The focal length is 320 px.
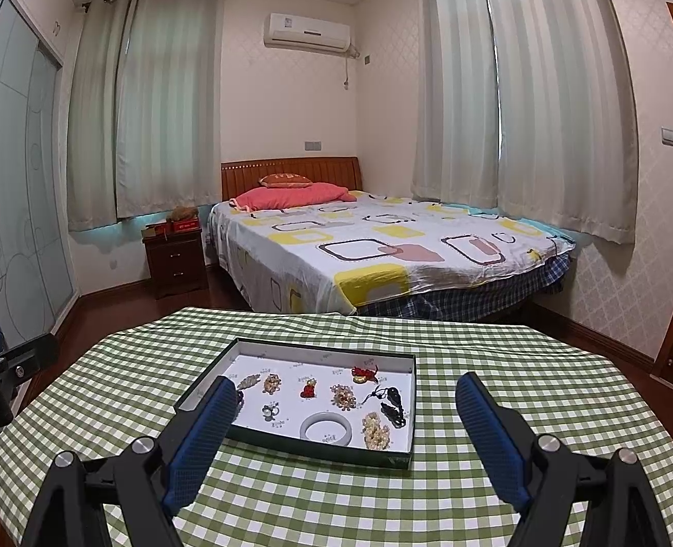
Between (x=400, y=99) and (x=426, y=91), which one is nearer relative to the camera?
(x=426, y=91)

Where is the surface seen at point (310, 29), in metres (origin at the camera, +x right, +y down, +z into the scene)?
(-0.258, -2.325, 2.315)

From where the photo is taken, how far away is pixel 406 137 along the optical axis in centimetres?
244.0

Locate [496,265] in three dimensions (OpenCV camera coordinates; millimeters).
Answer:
(601, -38, 1076)

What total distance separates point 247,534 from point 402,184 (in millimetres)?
2661

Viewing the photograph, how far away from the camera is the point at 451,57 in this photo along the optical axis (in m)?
1.69

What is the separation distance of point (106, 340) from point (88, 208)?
6.587 ft

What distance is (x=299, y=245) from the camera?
1.07m

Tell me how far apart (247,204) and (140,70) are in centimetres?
152.3

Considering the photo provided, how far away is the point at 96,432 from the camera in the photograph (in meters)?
0.34

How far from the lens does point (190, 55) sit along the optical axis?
6.267 feet

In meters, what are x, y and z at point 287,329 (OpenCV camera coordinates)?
(-0.104, 0.118, 0.657)

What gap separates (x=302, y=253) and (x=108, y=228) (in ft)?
6.93

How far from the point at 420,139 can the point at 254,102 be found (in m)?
1.48

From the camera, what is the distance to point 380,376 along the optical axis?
0.50m

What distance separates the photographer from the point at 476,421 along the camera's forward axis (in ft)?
0.30

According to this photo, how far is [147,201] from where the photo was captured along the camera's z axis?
213.5 cm

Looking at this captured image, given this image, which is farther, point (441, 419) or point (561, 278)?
point (561, 278)

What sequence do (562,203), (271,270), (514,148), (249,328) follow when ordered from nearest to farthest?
(249,328) < (271,270) < (562,203) < (514,148)

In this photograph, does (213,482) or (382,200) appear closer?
(213,482)

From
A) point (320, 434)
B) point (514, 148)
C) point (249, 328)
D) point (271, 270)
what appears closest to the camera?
point (320, 434)

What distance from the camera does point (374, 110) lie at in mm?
2698

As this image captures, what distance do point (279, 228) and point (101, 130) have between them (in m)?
1.83
